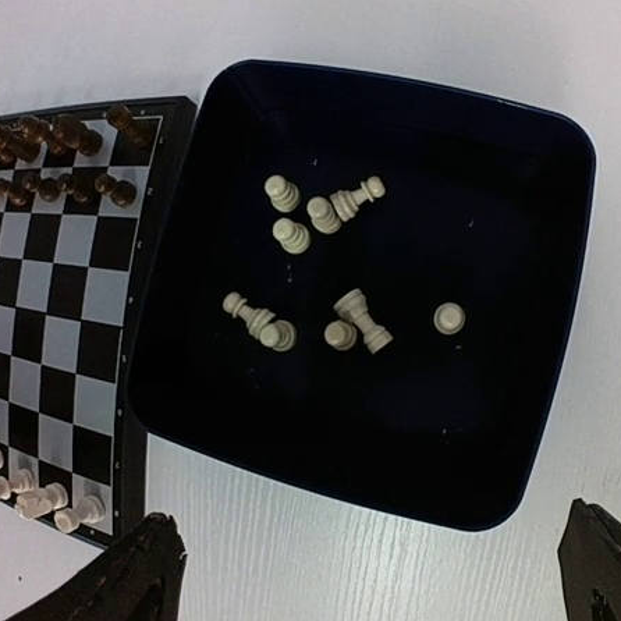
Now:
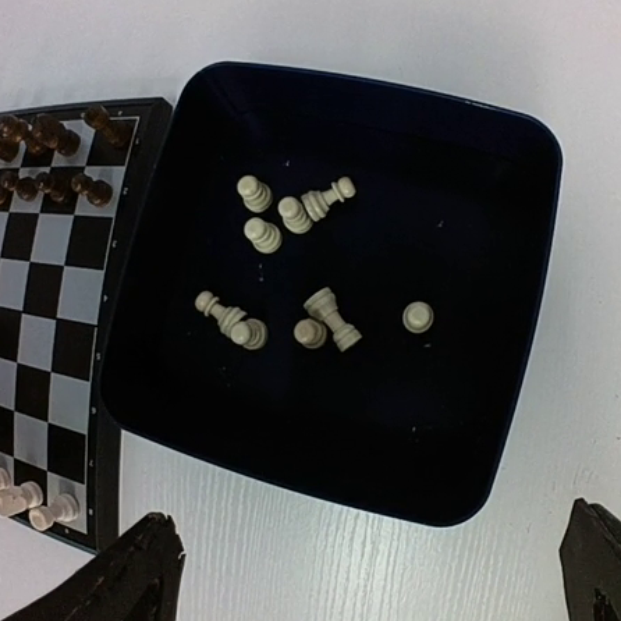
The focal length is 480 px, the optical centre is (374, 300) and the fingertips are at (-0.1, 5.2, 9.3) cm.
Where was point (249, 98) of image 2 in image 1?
[276, 96]
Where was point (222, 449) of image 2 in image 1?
[248, 452]
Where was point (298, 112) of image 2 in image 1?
[326, 110]
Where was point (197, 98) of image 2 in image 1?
[222, 97]
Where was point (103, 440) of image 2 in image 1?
[129, 442]
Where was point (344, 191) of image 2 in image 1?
[374, 190]
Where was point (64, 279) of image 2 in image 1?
[89, 280]
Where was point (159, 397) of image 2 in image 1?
[185, 399]
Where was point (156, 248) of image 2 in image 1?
[183, 250]
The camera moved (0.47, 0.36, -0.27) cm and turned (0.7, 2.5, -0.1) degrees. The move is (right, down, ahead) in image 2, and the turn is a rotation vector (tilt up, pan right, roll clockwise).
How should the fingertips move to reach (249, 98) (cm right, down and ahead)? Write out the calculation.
Same point in image 1: (276, 96)
Lens distortion: too large to triangulate
Depth by eye ≈ 23.8 cm
Right of the camera ≈ -6.7 cm
Down from the camera ≈ -10.9 cm
From the fingertips = (right, down, depth) - fingertips = (-6.7, -10.9, 23.8) - (-0.1, 5.2, 9.3) = (-6.6, -16.1, 14.5) cm
If I closed now, would that point be between the fingertips? no
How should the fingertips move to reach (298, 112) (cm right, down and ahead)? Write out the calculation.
Same point in image 1: (326, 110)
Lens distortion: too large to triangulate
Depth by eye ≈ 24.3 cm
Right of the camera ≈ -4.1 cm
Down from the camera ≈ -10.1 cm
From the fingertips = (right, down, depth) - fingertips = (-4.1, -10.1, 24.3) - (-0.1, 5.2, 9.3) = (-4.0, -15.3, 15.0) cm
If I closed now, would that point be between the fingertips? no
